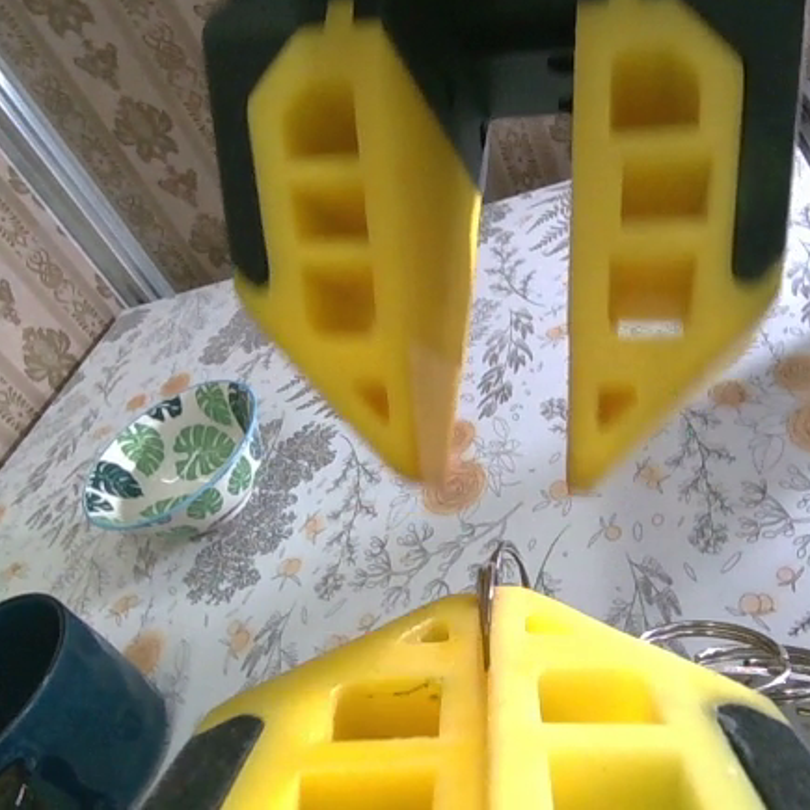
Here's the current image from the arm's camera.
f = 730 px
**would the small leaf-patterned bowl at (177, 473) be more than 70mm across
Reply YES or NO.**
YES.

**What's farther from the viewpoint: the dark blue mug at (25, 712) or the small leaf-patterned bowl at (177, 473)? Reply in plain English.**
The small leaf-patterned bowl sits farther back.

